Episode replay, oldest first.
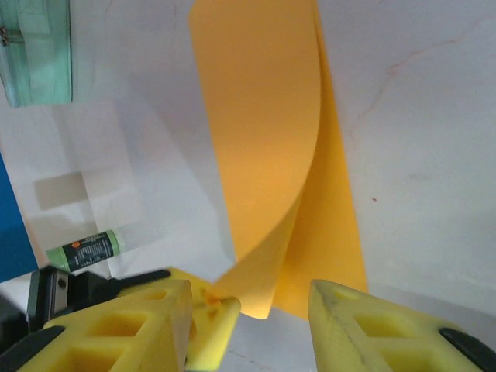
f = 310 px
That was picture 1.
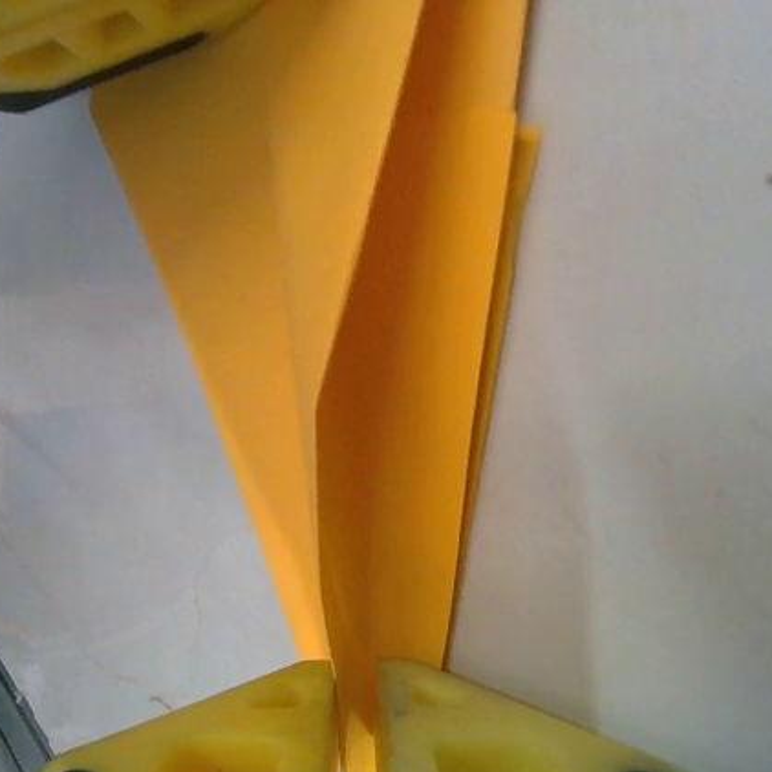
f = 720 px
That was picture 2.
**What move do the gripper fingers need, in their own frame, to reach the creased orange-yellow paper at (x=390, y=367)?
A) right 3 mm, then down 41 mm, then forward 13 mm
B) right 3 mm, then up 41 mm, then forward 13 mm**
B

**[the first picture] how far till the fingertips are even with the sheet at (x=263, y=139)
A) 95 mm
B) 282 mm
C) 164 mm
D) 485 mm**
A

